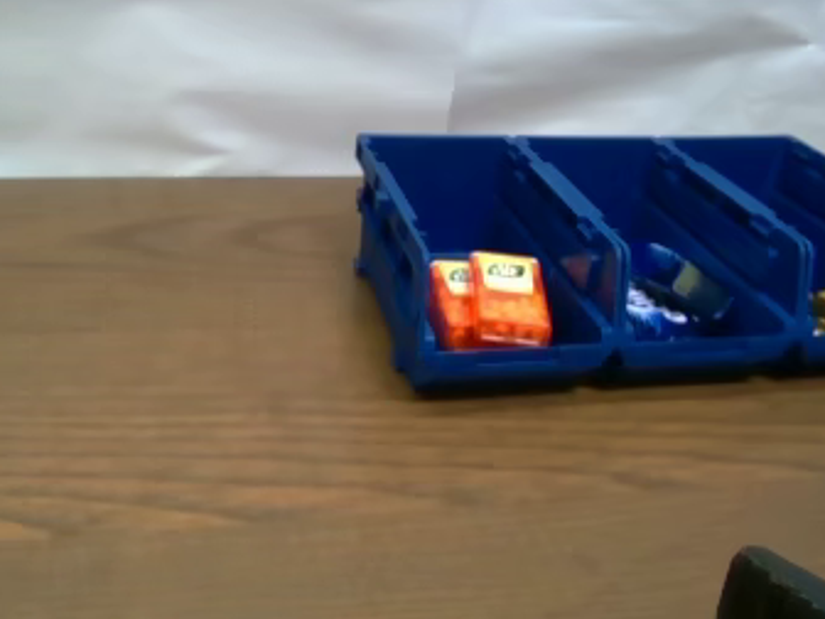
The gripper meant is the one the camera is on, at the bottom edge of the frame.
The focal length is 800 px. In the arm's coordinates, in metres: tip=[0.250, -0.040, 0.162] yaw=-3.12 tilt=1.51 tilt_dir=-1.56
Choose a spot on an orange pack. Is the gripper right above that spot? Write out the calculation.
Orange pack: at (509, 281)
Going straight down, the gripper lands: below the image
Error right in the image: about 0.087 m
Error up in the image: about 0.293 m
Image right, in the arm's axes = (cos(yaw), sin(yaw)) = (cos(-3.12), sin(-3.12)) = (-1.000, -0.022)
Image up, in the arm's axes = (-sin(yaw), cos(yaw)) = (0.022, -1.000)
Move = error right * image right + error up * image up = 0.087 * (-1.000, -0.022) + 0.293 * (0.022, -1.000) = (-0.081, -0.295) m
Target = tip + move = (0.250, -0.040) + (-0.081, -0.295) = (0.169, -0.335) m
Distance to move = sqrt((-0.081)^2 + (-0.295)^2) = 0.306 m
Lined up (within 0.02 m)? 0.306 >= 0.02, so no
